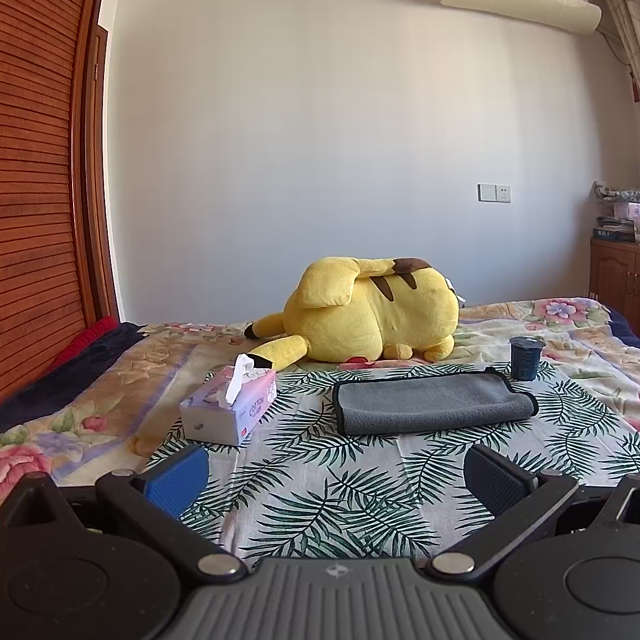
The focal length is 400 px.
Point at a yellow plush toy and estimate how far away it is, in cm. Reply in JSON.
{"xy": [368, 317], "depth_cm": 82.3}
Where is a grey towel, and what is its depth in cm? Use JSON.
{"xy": [429, 403], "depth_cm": 58.1}
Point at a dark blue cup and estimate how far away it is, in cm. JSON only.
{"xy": [526, 357], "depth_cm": 64.7}
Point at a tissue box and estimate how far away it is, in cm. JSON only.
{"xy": [231, 413], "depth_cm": 48.7}
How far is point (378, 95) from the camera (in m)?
1.548
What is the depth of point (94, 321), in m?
0.880
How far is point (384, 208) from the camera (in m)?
1.730
